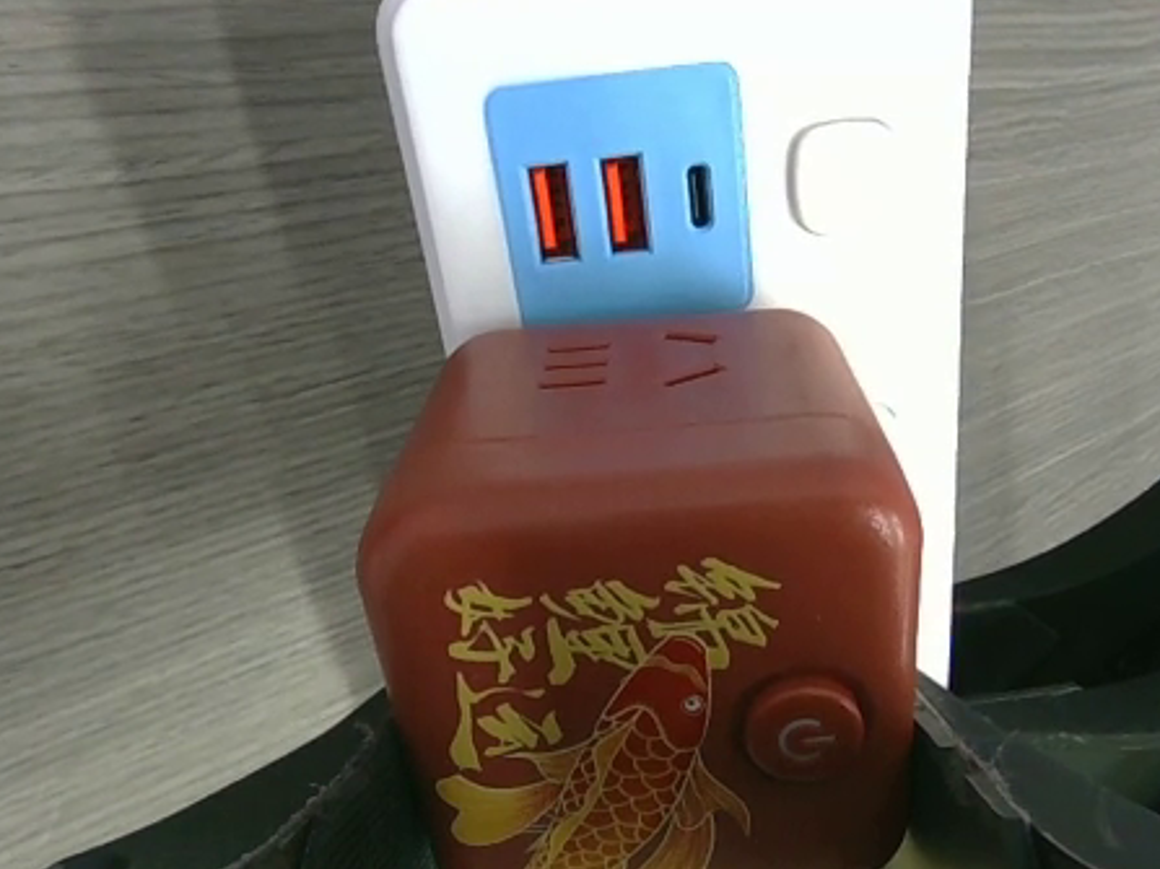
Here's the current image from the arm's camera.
> If claim one is that the power button at (808, 727) is narrower than the plug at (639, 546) and claim two is that the power button at (808, 727) is wider than the plug, which is mistaken, claim one or claim two?
claim two
> If the photo were flipped vertically, which side would the power button at (808, 727) be on, right or left?
right
> If the camera can't move and both are equally far away, which of the plug or the power button at (808, 727) would need a more telephoto setting to fill the picture?
the power button
